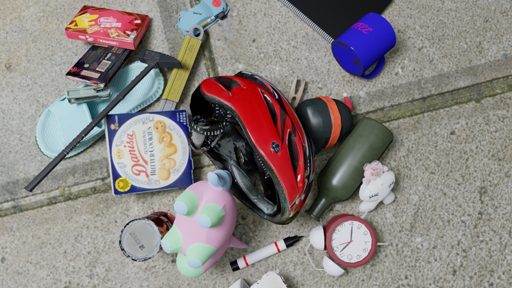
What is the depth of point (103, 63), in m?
0.68
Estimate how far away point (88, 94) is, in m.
0.64
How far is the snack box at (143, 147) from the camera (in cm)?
66.6
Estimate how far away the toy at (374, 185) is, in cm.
65.3
